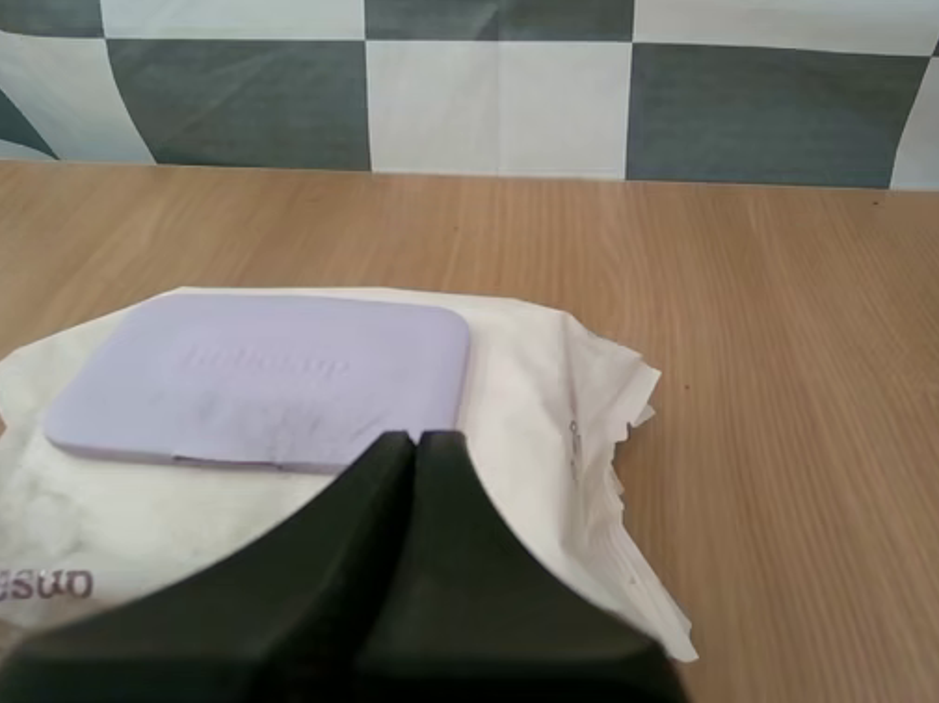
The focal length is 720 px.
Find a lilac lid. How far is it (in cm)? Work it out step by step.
Location: (268, 380)
Endpoints: (80, 370), (462, 393)
Span in pixels = √((462 − 80)² + (393 − 370)²) = 383 px
True span ≈ 10.9 cm
Distance = focal length × true span / span in pixels = 720 × 10.9 / 383 = 20.5 cm
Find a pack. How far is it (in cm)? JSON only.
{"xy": [536, 424], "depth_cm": 19.5}
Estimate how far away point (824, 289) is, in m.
0.35
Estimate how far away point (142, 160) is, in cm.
47.0
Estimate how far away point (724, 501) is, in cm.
25.0
